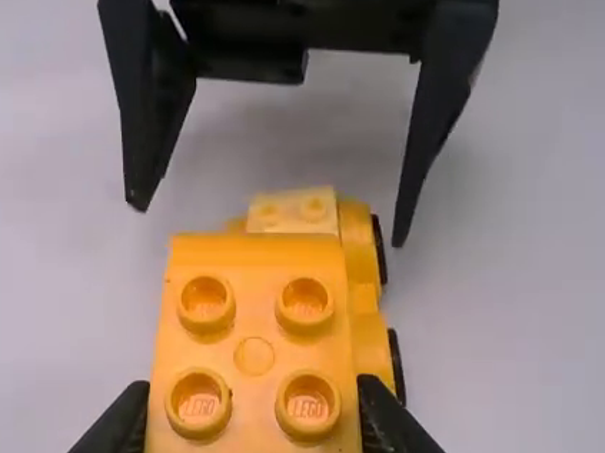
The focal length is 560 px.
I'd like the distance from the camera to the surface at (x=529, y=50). Approx. 29.1 centimeters
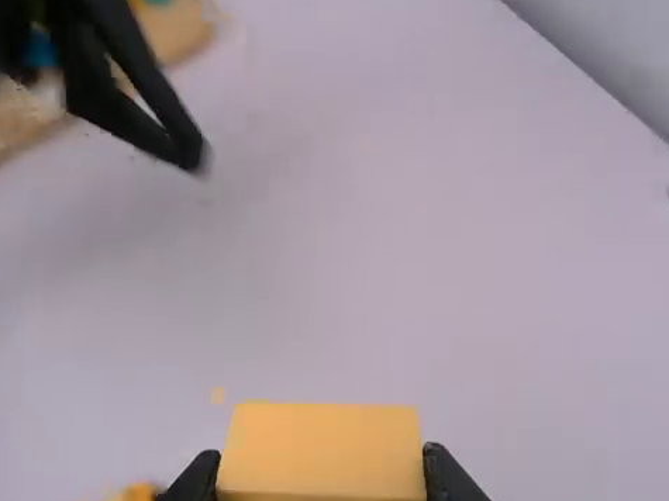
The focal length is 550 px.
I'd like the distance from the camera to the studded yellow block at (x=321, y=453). Approx. 8.6 centimeters
